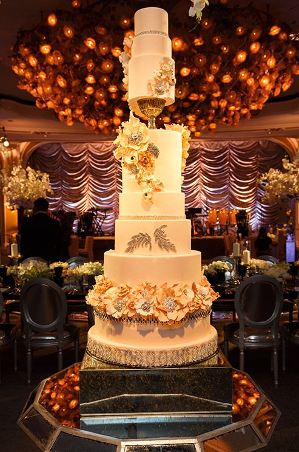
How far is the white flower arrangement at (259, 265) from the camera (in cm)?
582.4
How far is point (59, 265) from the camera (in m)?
5.781
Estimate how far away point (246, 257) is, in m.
5.457
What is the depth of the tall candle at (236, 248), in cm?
548.4
